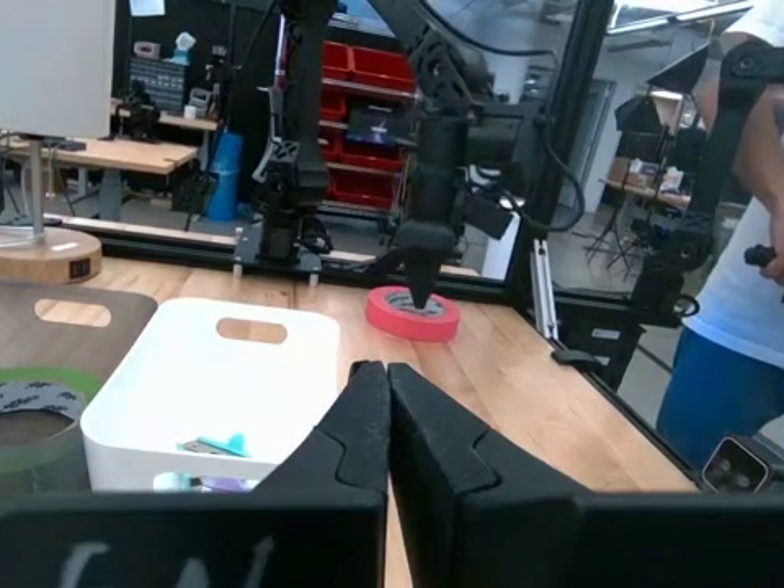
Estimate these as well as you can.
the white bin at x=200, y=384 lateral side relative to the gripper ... Left
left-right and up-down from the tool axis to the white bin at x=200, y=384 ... Left: 12.3 cm; down: 15.2 cm
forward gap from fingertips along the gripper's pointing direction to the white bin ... 27.5 cm
